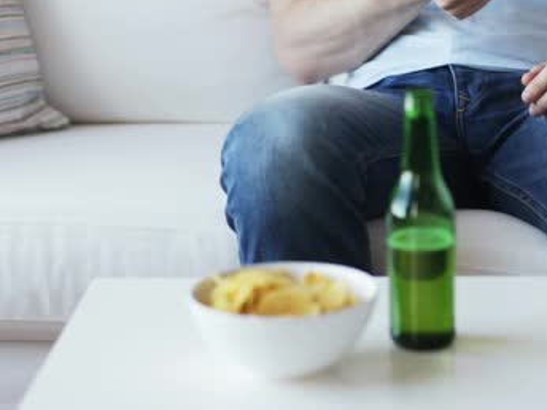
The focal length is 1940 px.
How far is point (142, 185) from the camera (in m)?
2.443
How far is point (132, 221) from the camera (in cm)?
235.3
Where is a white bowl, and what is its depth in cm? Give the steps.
Pixel: (287, 331)
Opposite edges: (204, 339), (369, 313)
Size in the image = sqrt((369 - 204)^2 + (339 - 313)^2) = 167 px
Physical size: about 14.6 cm
Depth = focal length * physical size / size in the image = 1940 * 14.6 / 167 = 169.6 cm
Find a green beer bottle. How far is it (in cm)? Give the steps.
Pixel: (422, 235)
Opposite edges: (418, 89), (422, 347)
Size in the image = sqrt((422 - 418)^2 + (347 - 89)^2) = 258 px
Physical size: about 23.1 cm
Depth = focal length * physical size / size in the image = 1940 * 23.1 / 258 = 173.7 cm
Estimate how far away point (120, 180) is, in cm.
246.6
